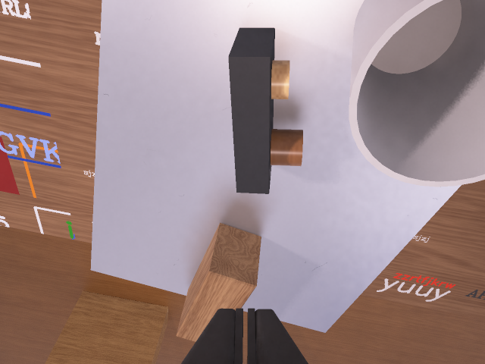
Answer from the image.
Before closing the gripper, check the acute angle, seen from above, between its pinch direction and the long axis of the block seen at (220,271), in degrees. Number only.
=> 70
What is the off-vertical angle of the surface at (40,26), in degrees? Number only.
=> 90
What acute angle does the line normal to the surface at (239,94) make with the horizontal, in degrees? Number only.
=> 90
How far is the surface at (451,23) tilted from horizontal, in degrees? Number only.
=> 0
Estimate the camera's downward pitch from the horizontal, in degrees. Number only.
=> 50
